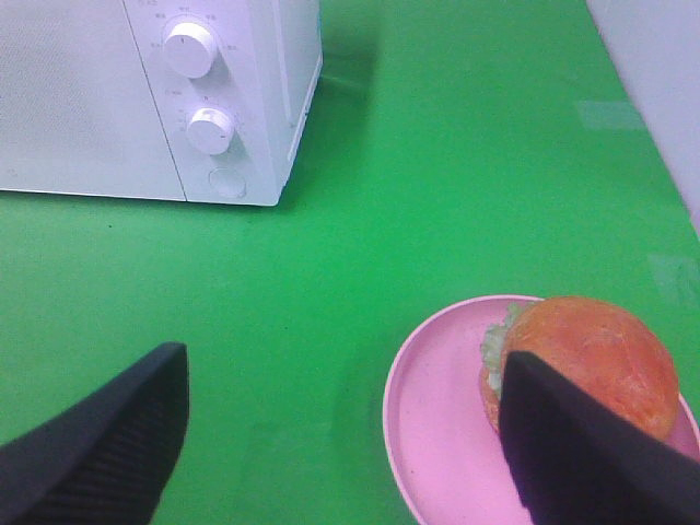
Q: Turned a quarter turn clockwise, would the burger at x=586, y=338 sit above the round button at x=190, y=49 in the picture?
A: No.
Q: Moving a pointer rightward across the image, is the round button at x=190, y=49 reached after the burger at x=586, y=338?
A: No.
Q: Facing the same way as the lens, would the white microwave at x=139, y=98 be off to your right or left?
A: Left.
